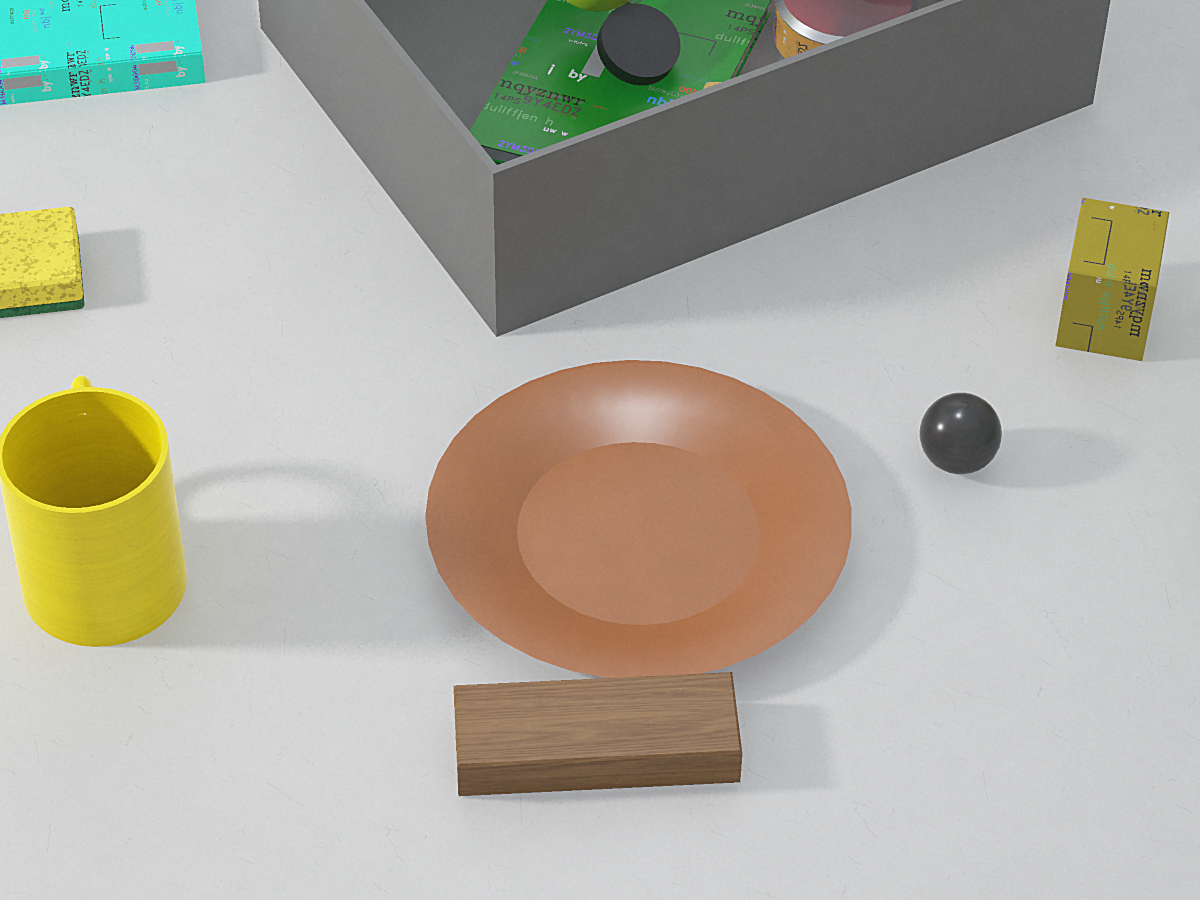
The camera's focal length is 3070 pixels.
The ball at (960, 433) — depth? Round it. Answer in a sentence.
I'd estimate 5 feet.
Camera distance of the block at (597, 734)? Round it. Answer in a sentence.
I'd say 5 feet.
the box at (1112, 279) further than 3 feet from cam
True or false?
True.
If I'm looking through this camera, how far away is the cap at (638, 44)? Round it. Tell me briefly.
About 6 feet from the camera.
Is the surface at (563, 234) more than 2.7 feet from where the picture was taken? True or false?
True.
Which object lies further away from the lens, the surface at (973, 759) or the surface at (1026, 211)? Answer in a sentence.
The surface at (1026, 211) sits farther back.
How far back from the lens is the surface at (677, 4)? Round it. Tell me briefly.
Approximately 6 feet.
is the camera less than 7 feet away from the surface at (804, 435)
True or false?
True.
